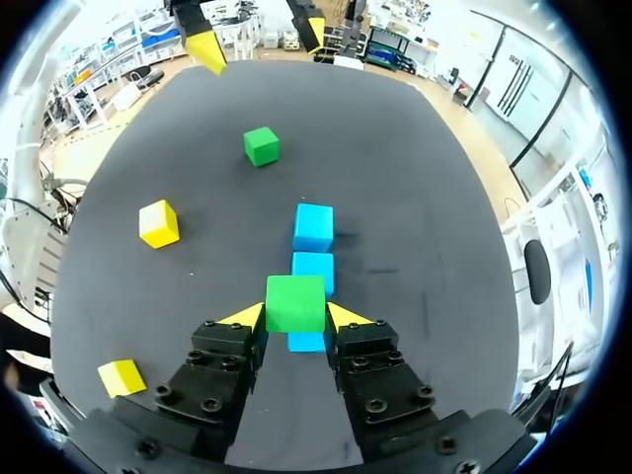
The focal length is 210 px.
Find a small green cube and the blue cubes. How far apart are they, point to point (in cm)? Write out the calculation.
Small green cube: pixel (294, 302), depth ≈ 9.7 cm
Blue cubes: pixel (312, 226), depth ≈ 16.3 cm
Gap in the image plane ≈ 4.0 cm
Depth gap = 16.3 − 9.7 = 6.6 cm
Total distance = √(gap in the image plane² + depth gap²) = √(4.0² + 6.6²) = 7.7 cm
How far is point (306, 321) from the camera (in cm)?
9.3
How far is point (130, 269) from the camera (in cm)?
15.4
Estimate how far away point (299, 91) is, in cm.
31.8
